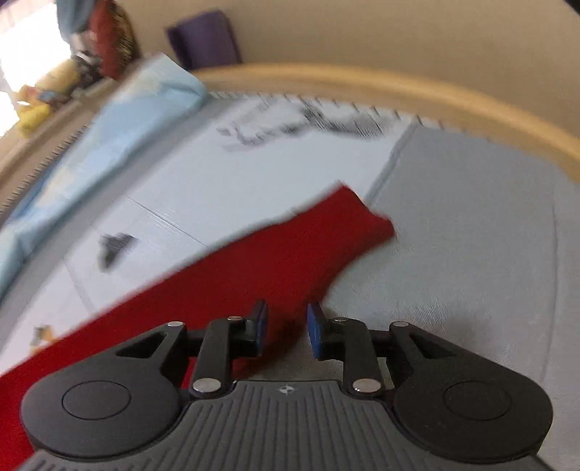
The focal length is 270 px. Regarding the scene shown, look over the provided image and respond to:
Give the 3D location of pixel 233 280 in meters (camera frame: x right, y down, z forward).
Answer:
(-0.035, 0.023, 0.173)

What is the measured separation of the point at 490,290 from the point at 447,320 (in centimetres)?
4.1

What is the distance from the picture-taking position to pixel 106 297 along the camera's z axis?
214mm

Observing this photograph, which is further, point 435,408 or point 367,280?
point 367,280

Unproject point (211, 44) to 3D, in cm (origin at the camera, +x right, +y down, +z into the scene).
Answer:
(-27.1, -71.4, 74.6)

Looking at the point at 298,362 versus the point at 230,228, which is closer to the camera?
the point at 298,362

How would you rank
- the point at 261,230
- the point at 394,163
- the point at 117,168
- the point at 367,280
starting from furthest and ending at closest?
the point at 117,168 > the point at 394,163 > the point at 261,230 > the point at 367,280

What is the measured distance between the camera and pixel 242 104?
1.385 feet

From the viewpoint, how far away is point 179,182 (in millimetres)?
304

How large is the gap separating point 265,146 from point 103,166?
31.5 centimetres

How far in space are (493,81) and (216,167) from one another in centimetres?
67.0

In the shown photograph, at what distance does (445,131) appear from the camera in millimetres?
264

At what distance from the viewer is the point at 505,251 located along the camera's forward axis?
0.157 m

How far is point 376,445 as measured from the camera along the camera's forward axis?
0.039m

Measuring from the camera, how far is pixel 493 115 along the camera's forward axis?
23.2 centimetres

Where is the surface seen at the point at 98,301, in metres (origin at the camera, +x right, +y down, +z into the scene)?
(-0.183, 0.055, 0.213)

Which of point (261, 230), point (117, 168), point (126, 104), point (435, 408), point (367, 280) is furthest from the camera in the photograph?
point (126, 104)

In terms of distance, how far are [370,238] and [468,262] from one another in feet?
0.249

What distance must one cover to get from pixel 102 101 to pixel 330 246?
3.682ft

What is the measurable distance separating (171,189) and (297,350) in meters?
0.241

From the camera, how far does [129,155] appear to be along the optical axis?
41.1 cm

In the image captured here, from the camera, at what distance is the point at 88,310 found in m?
0.209

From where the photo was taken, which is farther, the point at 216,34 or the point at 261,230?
the point at 216,34
